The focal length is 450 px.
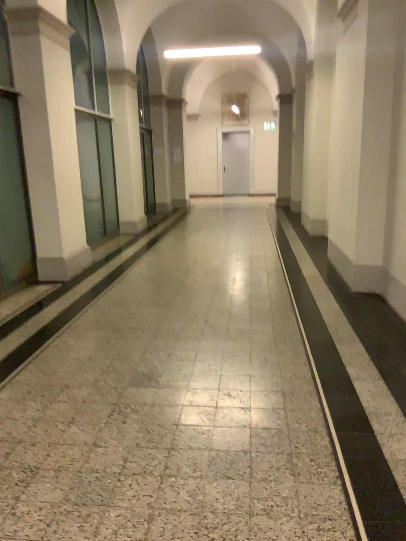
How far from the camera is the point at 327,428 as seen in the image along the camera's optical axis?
236 centimetres

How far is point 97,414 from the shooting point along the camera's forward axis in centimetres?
258

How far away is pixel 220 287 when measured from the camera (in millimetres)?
4949

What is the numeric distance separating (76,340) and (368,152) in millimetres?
3320

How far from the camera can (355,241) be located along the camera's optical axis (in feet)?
15.6

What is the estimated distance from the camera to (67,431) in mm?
2426

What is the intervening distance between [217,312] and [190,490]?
2286 millimetres

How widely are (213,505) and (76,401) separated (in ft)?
3.87

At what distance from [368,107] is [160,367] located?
3.20m

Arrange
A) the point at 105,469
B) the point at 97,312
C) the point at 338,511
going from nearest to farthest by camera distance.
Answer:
the point at 338,511 < the point at 105,469 < the point at 97,312

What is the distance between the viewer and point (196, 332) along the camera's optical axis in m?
3.75

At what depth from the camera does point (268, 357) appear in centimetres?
324

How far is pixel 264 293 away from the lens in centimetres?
469

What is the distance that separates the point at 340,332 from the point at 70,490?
244 cm

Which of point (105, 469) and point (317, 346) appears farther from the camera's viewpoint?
point (317, 346)

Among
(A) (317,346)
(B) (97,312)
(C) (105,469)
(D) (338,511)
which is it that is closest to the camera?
(D) (338,511)

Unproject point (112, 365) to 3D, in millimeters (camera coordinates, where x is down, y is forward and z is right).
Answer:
(719, 3182, -640)

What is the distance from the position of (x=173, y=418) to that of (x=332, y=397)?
0.95m

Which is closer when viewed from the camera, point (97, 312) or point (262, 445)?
point (262, 445)

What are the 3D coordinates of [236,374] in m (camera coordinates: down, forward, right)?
(0.74, 3.01, 0.23)

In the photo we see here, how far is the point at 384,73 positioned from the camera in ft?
13.9

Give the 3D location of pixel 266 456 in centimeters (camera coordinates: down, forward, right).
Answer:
(93, 217, 31)
